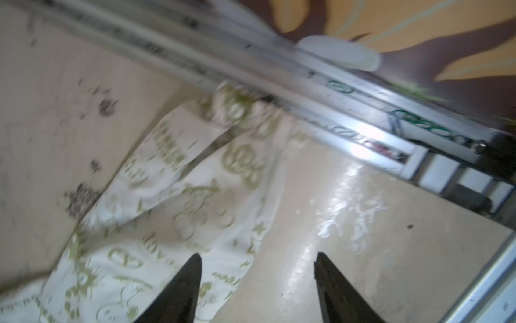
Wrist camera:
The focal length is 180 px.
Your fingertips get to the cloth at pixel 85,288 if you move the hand 7.7 inches left, 4.8 inches down and 2.3 inches forward.
